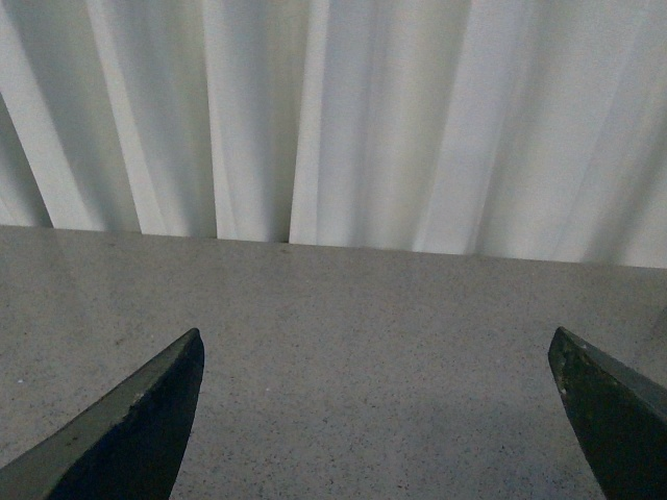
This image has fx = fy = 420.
the spot at pixel (x=490, y=20) camera range: 485 millimetres.
the spot at pixel (x=253, y=160) distance to camera: 622 millimetres.
the spot at pixel (x=153, y=85) distance to camera: 572 millimetres.
the spot at pixel (x=424, y=277) distance from viewpoint: 625 millimetres.
